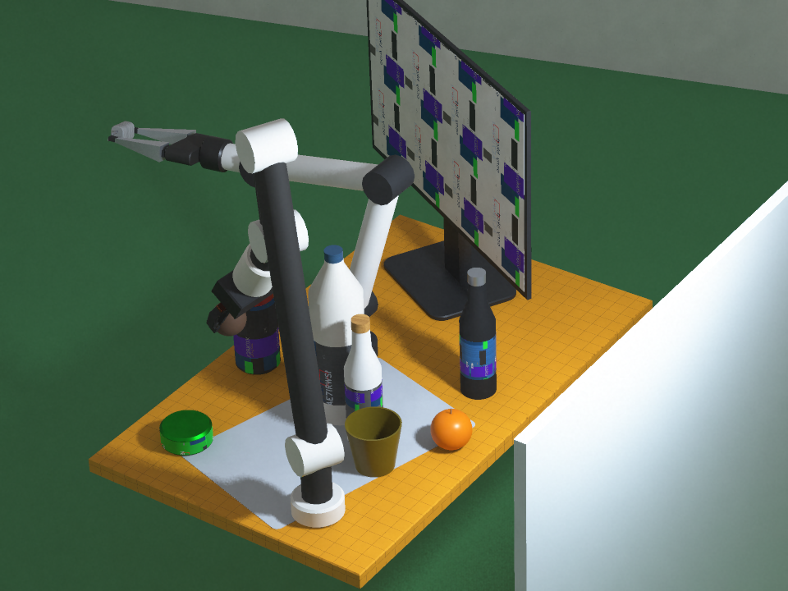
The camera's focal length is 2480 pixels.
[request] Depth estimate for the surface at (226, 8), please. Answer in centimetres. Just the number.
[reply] 663
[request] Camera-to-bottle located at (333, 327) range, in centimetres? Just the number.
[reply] 393
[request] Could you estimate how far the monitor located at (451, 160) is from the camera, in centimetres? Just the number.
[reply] 422
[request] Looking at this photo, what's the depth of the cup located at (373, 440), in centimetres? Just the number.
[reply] 387
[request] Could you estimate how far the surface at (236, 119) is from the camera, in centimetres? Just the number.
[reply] 618
